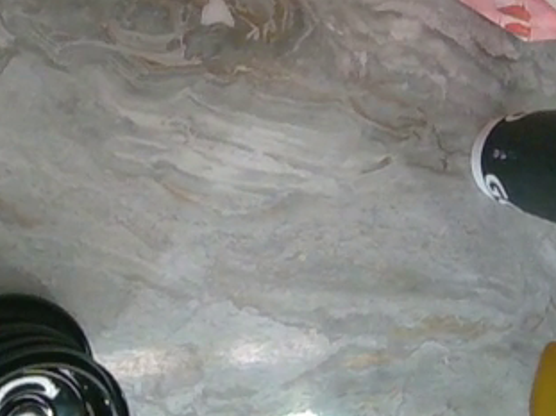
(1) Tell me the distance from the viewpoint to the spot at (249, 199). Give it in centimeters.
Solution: 45 cm
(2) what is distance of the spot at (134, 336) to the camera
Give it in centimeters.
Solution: 43 cm
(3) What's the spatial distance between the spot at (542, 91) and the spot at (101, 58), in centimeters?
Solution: 32 cm
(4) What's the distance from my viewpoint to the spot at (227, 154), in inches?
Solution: 17 in
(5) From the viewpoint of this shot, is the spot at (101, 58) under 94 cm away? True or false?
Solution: true
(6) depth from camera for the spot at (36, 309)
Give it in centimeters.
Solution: 36 cm
